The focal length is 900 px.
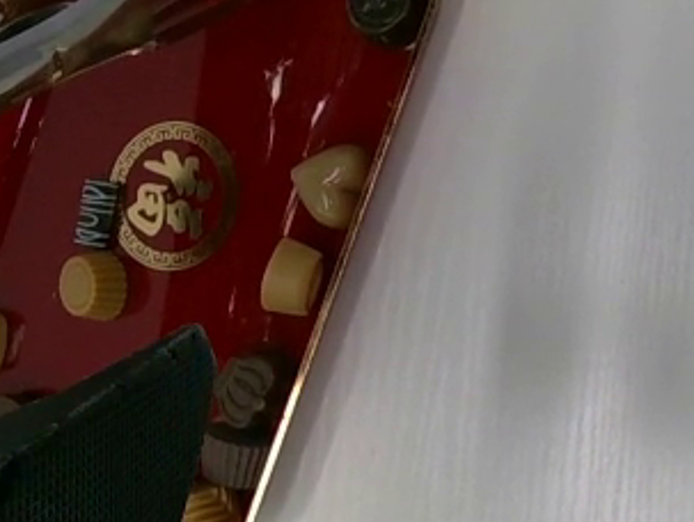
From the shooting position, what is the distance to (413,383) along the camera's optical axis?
30.7 cm

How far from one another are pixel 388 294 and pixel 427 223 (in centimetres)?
2.8

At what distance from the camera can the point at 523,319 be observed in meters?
0.29

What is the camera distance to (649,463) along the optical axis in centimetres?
27.4

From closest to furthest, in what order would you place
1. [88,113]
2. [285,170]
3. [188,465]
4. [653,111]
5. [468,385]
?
[188,465], [653,111], [468,385], [285,170], [88,113]

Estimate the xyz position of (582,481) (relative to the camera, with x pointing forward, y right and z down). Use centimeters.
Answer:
(28.3, 7.6, 7.2)

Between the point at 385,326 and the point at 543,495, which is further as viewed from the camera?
the point at 385,326

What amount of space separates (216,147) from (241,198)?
0.070 feet

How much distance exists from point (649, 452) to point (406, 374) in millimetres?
85

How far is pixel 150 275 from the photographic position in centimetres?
34.9

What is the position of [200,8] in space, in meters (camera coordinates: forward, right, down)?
(0.287, -0.044, -0.079)

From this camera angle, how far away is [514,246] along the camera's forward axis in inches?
11.57

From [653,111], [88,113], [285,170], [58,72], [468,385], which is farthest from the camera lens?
[88,113]

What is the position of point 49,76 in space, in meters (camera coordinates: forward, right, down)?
(0.254, -0.078, -0.049)

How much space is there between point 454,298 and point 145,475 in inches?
7.27

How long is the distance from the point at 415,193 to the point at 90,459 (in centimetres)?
20.8

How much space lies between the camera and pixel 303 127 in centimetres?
32.5

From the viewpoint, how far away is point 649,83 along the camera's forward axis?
0.28 meters

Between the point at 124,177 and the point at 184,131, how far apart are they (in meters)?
0.03

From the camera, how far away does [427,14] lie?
29.2cm

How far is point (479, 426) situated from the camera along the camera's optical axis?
298mm

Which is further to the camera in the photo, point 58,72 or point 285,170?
point 285,170

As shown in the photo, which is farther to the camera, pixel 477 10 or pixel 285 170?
pixel 285 170
